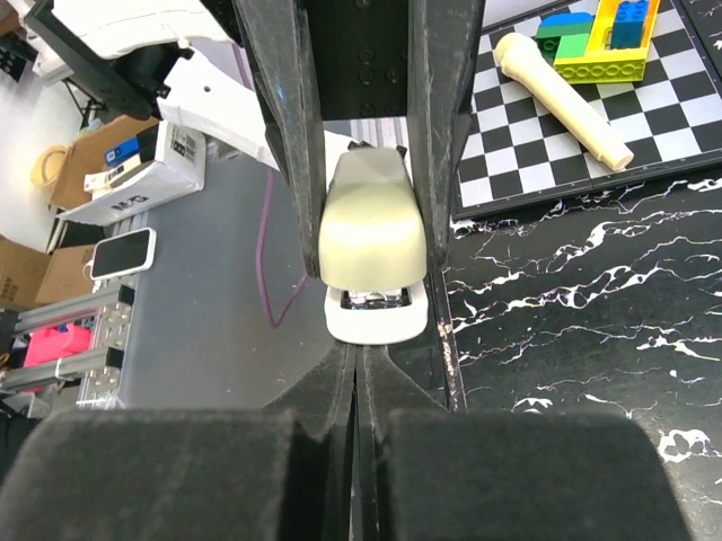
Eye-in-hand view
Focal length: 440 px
[request] Range to the wooden peg @ column 564, row 95 (centimeters)? A rough figure will do.
[reply] 51 cm
[request] Depth check: which is nearer the camera, the point at column 500, row 85 or the point at column 50, row 163?
[reply] the point at column 500, row 85
[request] How far is the point at column 223, row 192 from me, looking through this camera (centimeters)? A rough figure will do.
[reply] 76 cm
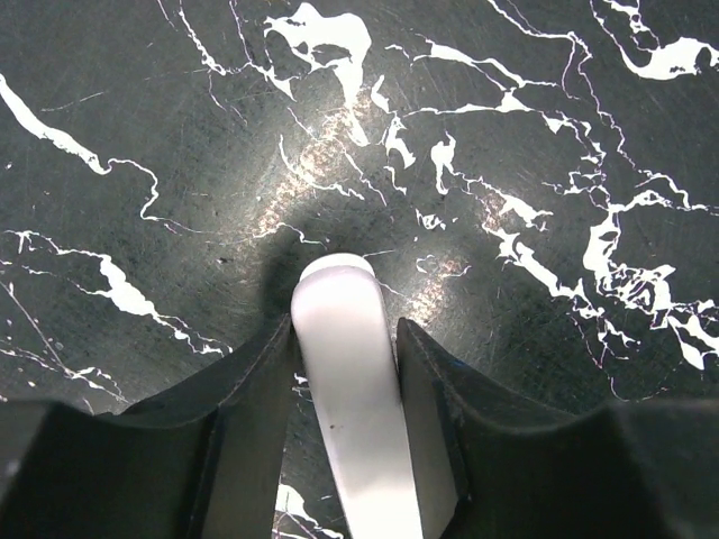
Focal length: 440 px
[request] Range to the point at column 32, row 198 (centimeters)? A rough figure will do.
[reply] 17 cm
[request] Depth check: which is nearer the camera, the point at column 74, row 137 or the stapler @ column 349, row 382?
[reply] the stapler @ column 349, row 382
[request] How far is the point at column 57, row 136 from me, looking through this camera (centimeters)? A rough figure will do.
[reply] 16 cm
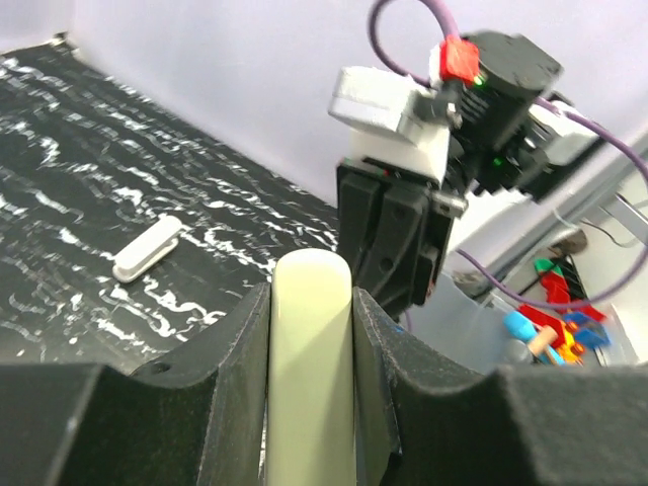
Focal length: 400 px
[request] Range to the cream plastic stapler @ column 311, row 375 (centimeters)? A rough figure will do.
[reply] 12 cm
[request] Depth check: which is nearer the camera, the point at column 482, row 111 or the point at column 308, row 309?
[reply] the point at column 308, row 309
[request] How far is the point at column 254, row 50 from me, looking through this camera (centimeters)? A rough figure will do.
[reply] 74 cm
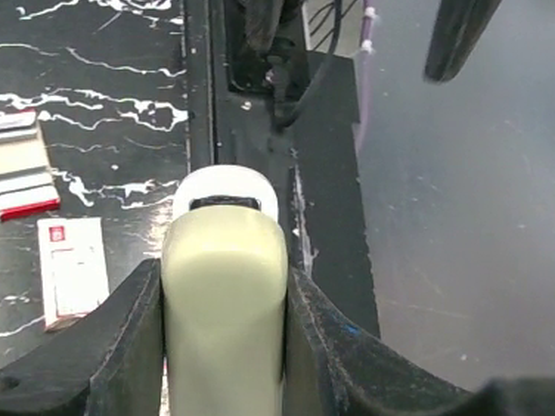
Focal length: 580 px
[request] Range to the point at column 213, row 263 (centimeters)? A rough figure will do.
[reply] 12 cm
[request] Depth check: which is nearer the camera, the point at column 362, row 397 or the point at column 298, row 117?
[reply] the point at column 362, row 397
[request] How far is the point at column 176, row 56 from me, looking through this camera (centimeters)? A rough figure will do.
[reply] 44 cm
